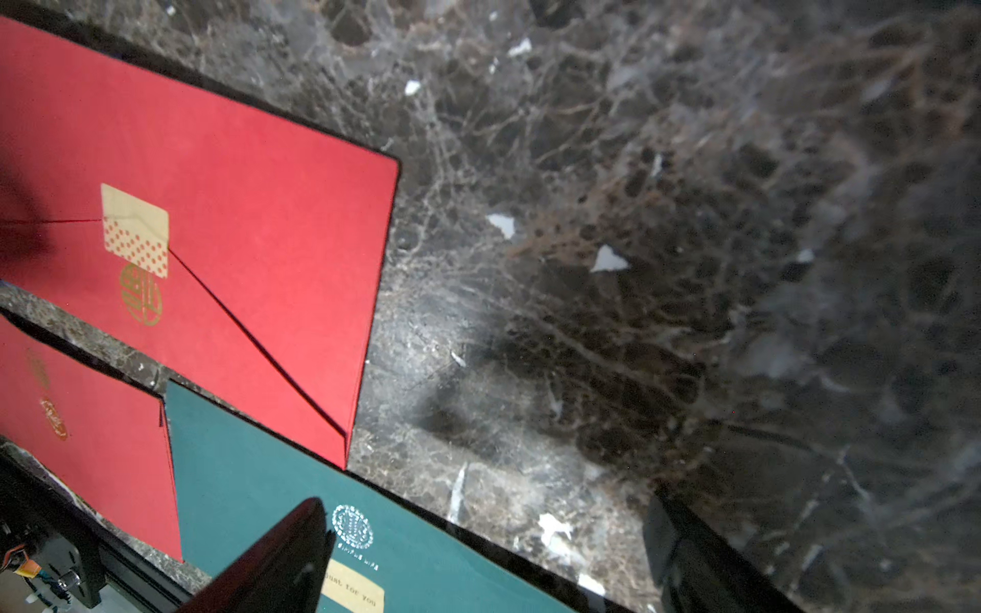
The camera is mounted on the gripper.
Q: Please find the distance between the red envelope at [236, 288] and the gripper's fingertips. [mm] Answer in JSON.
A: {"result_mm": 118}
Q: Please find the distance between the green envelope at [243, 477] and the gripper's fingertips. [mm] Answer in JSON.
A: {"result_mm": 135}
